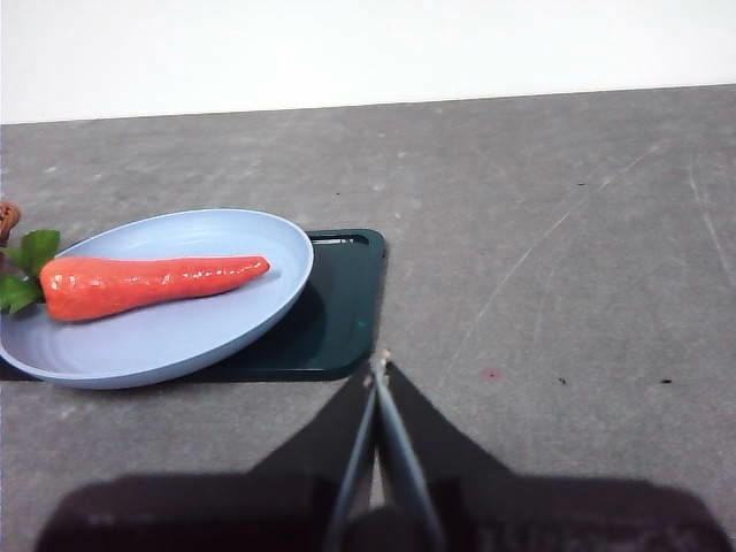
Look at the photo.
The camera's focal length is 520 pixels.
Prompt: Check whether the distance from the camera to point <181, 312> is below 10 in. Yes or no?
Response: No

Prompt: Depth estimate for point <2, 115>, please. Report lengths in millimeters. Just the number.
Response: 811

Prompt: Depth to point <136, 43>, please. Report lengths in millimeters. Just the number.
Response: 730

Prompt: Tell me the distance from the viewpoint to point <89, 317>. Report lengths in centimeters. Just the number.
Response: 33.5

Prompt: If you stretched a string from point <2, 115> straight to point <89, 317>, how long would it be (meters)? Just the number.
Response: 0.682

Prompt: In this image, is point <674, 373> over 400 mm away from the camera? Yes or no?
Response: No

